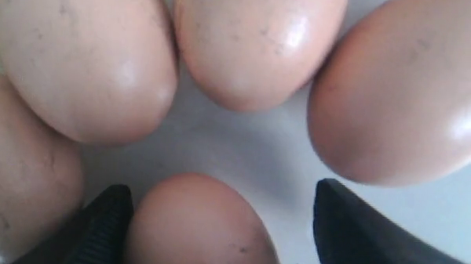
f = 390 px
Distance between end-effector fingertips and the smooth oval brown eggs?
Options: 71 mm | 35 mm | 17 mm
35 mm
